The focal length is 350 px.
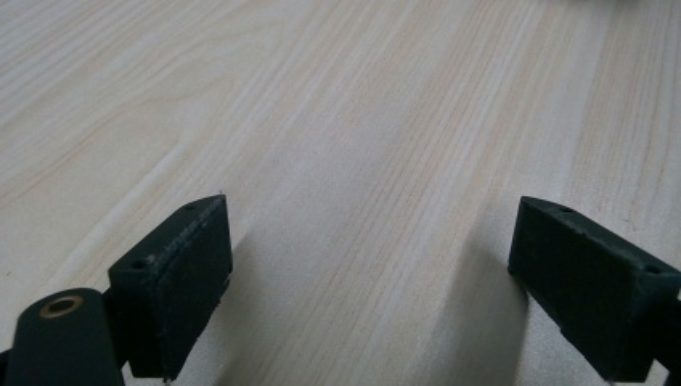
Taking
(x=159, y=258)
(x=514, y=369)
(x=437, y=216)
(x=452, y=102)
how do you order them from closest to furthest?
(x=159, y=258) < (x=514, y=369) < (x=437, y=216) < (x=452, y=102)

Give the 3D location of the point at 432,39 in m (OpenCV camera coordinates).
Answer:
(0.039, -0.066, 0.149)

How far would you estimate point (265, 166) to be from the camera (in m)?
0.119

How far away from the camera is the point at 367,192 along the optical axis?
4.49 inches

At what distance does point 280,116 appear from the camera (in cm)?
12.9

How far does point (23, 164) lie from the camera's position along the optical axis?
0.119 m

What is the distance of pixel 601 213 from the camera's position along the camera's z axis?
11.1 cm

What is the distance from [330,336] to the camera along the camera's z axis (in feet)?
0.308

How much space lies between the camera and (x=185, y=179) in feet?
0.382

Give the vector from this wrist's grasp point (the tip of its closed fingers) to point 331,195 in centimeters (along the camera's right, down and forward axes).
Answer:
(-1.3, -0.7, 0.0)

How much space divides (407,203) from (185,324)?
7.2cm

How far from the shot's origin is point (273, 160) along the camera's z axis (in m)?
0.120

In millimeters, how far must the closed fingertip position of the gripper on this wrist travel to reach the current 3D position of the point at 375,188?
9

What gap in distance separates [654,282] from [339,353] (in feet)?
0.225

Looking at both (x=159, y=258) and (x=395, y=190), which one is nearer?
(x=159, y=258)

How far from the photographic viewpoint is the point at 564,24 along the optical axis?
0.153 m

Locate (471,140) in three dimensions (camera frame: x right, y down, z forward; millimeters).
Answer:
(46, -19, 124)

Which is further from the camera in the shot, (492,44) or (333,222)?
(492,44)

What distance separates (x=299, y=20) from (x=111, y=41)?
0.081m

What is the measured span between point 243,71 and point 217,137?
3.3 centimetres

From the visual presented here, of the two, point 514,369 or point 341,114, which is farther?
point 341,114

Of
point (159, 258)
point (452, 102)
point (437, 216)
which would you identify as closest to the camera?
point (159, 258)

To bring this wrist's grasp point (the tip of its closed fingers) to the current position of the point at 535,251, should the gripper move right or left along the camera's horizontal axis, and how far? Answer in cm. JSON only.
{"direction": "right", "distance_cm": 3.7}

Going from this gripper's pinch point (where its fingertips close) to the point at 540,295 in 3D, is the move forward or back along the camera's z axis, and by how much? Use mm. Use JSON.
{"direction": "back", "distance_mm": 33}

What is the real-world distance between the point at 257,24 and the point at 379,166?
0.089 meters

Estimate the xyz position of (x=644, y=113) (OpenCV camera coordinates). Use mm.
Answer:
(114, -30, 130)
